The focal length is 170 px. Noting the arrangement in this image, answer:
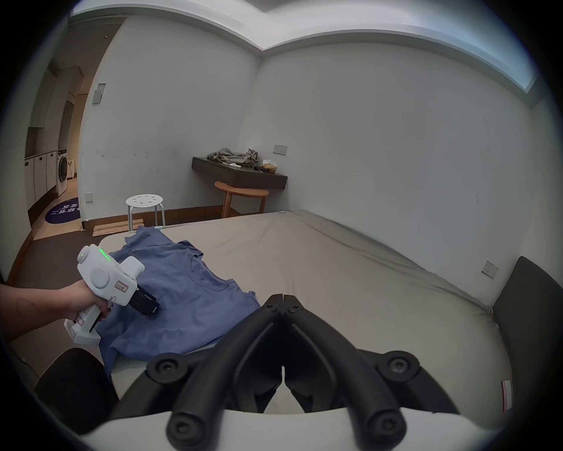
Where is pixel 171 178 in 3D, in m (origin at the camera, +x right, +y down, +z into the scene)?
(-1.227, -0.530, 1.583)

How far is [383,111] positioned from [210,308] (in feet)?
5.165

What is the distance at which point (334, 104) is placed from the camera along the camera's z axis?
3.886 feet

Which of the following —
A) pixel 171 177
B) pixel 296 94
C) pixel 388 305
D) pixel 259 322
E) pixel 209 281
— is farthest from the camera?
pixel 171 177

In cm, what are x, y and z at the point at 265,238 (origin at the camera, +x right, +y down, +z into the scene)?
(-7.8, 6.2, 82.5)

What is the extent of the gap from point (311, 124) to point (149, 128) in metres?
1.615

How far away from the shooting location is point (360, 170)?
1.173 meters

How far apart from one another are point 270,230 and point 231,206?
1.478m

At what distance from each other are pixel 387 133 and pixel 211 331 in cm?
148.9

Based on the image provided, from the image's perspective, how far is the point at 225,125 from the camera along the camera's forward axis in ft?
5.816

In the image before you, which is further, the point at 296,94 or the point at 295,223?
the point at 296,94

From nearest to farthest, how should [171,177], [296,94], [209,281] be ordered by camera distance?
[209,281] < [296,94] < [171,177]

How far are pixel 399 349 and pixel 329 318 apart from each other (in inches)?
10.13

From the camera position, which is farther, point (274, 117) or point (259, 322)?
point (274, 117)

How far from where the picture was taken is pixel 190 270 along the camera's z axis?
46.6cm

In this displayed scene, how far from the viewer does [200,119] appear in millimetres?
1517

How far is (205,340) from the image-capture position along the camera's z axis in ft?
0.930

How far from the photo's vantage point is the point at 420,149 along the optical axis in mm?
848

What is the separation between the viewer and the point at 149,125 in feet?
3.745

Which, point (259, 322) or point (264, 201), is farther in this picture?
point (264, 201)

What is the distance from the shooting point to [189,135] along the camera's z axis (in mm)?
1516

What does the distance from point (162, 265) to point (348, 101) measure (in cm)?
164.8

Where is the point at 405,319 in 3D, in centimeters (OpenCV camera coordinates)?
(46.3, 35.1, 45.2)
